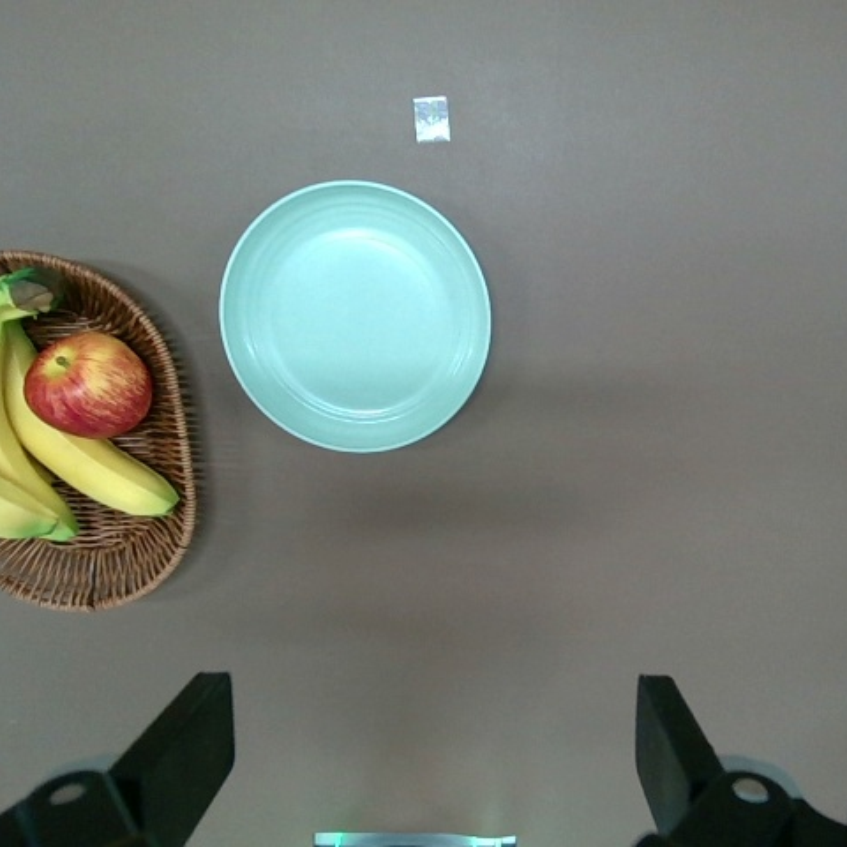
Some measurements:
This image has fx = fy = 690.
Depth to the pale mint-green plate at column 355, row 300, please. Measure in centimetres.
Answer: I'd estimate 51.7 cm.
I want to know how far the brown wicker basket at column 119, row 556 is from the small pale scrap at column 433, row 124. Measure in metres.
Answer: Roughly 0.424 m in a straight line.
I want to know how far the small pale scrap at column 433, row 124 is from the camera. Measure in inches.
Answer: I'd say 19.2 in.
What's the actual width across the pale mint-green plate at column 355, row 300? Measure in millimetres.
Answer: It measures about 196 mm.
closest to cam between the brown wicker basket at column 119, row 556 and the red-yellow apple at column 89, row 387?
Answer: The red-yellow apple is in front.
